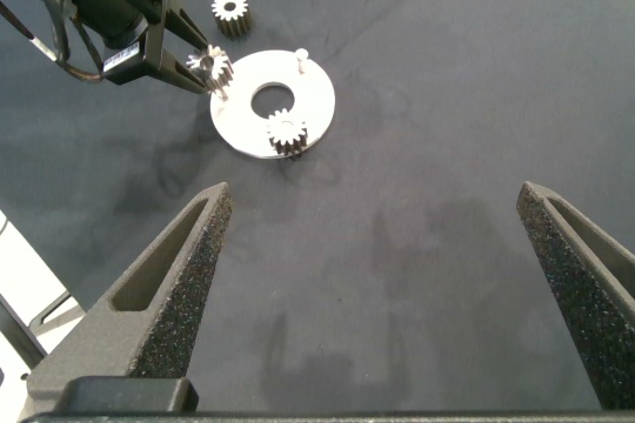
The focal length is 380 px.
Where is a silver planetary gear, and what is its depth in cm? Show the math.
Location: (209, 64)
Edges: (201, 78), (226, 54)
Size in the image = √((226 - 201)² + (78 - 54)²) = 35 px
Actual size ≈ 3.6 cm
Distance = focal length × actual size / size in the image = 380 × 3.6 / 35 = 39.1 cm
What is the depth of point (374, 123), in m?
0.423
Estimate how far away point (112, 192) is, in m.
0.399
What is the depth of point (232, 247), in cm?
37.9
